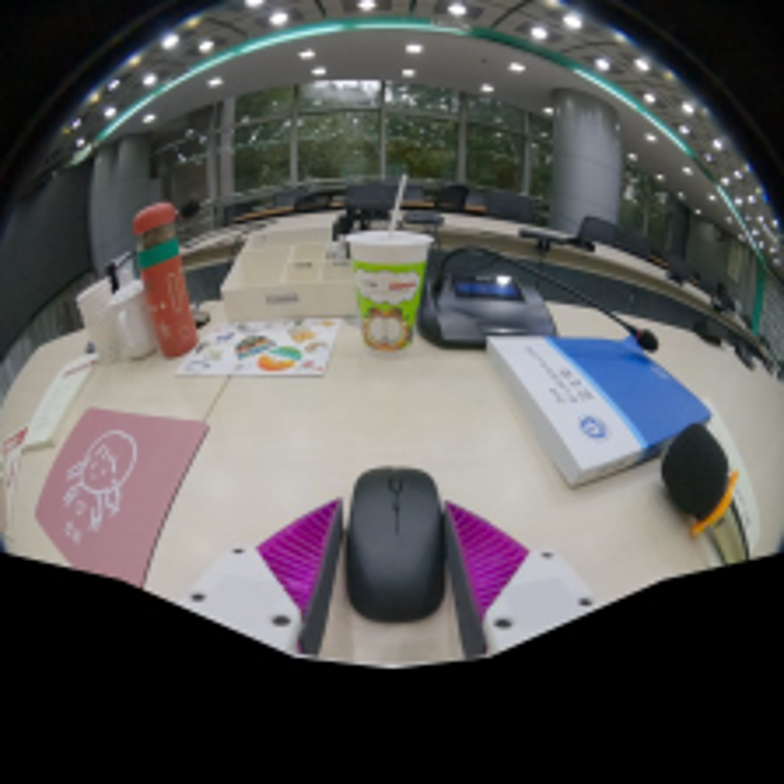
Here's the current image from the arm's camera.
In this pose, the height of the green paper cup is 13.4 cm.
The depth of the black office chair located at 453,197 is 224.0 cm.
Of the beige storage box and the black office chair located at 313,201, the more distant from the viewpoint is the black office chair.
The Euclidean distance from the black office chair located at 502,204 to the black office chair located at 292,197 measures 270.2 cm.
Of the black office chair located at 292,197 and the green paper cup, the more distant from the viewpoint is the black office chair.
